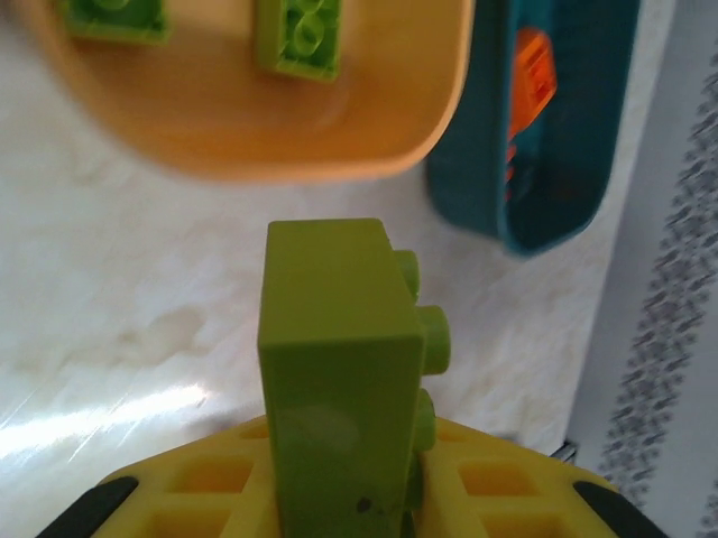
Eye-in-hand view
How far from the camera would you say the green brick at (338, 359) is? Reply in plain English.
Answer:
Close to 2 in.
Which is at less depth: the spot at (637, 186) or the spot at (318, 160)? Reply in plain English.
Answer:
The closer one is the spot at (318, 160).
Which sits closer to the camera, the spot at (46, 45) or the spot at (512, 492), in this frame? Reply in plain English.
Answer:
The nearer one is the spot at (512, 492).
Tell me how far into the scene the spot at (329, 201) sits, measured from the camera. Reply in plain English.
Answer:
Roughly 10 in from the viewpoint.
